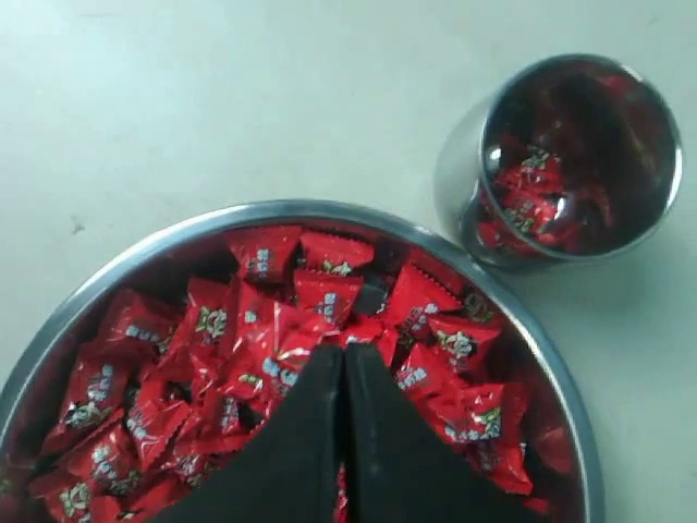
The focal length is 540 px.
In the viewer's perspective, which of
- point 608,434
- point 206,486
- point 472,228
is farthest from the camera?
point 608,434

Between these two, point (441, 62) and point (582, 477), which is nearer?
point (582, 477)

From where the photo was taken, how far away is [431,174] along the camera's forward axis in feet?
0.822

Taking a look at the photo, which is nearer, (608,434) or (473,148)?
(473,148)

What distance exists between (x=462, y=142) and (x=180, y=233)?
11.1cm

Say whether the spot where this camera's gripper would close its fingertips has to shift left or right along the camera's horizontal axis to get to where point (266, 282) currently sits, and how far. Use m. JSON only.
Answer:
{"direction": "left", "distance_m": 0.034}

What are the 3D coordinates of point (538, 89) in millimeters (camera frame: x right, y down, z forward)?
(67, -52, 188)

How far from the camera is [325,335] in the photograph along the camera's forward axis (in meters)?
0.217

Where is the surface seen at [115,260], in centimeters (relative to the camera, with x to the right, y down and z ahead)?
(-8.8, 0.9, 20.7)

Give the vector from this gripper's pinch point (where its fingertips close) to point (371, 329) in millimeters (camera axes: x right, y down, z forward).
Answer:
(11, 6, 105)

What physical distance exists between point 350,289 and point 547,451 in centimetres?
10.4

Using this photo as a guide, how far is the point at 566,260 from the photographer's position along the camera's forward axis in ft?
0.559

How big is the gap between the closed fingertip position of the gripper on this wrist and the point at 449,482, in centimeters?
5.5

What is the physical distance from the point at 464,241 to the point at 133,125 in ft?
0.517

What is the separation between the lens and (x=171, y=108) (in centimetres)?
24.9

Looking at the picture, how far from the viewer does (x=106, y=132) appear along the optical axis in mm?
247

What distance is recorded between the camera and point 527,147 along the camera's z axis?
8.93 inches

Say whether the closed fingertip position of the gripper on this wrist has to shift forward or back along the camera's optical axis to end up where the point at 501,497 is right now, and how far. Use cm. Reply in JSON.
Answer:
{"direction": "back", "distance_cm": 5.6}

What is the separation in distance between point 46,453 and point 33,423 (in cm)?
1.4

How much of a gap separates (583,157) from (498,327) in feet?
0.248

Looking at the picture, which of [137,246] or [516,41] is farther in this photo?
[516,41]

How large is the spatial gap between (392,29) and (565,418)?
185mm

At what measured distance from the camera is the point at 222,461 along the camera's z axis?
8.77 inches

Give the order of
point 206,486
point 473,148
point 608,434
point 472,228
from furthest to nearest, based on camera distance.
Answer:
point 608,434 → point 472,228 → point 473,148 → point 206,486

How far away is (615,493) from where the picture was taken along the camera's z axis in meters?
0.241

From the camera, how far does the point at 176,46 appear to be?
25.1cm

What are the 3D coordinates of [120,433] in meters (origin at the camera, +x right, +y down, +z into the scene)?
(-0.091, 0.078, 0.218)
